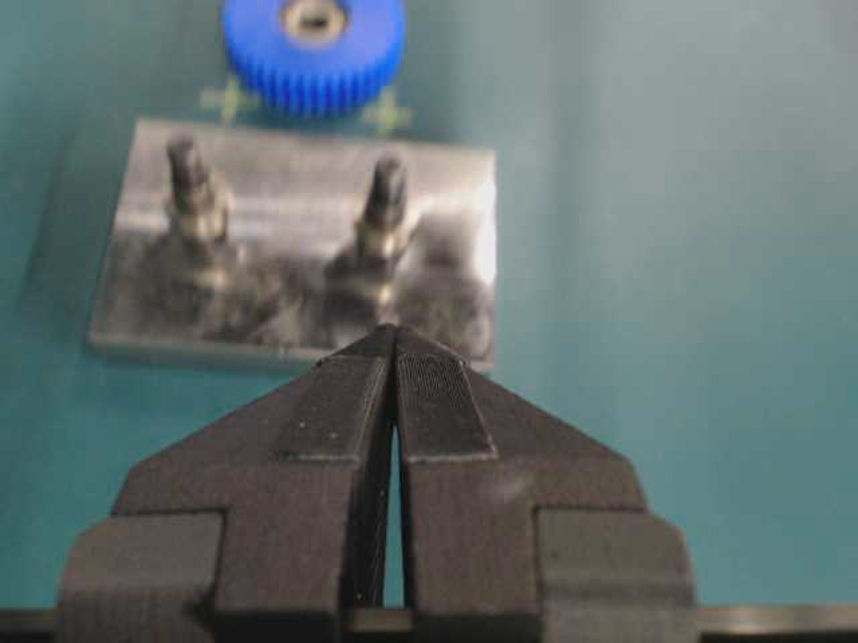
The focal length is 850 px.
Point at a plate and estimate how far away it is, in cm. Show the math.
Pixel: (299, 247)
Endpoints: (112, 233), (496, 255)
Apparent size = √((496 − 112)² + (255 − 233)²) = 385 px
Real size ≈ 14.8 cm
Distance = focal length × real size ÷ apparent size = 850 × 14.8 ÷ 385 = 32.7 cm
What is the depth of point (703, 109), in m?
0.404
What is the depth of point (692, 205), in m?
0.378
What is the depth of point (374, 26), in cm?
38.1
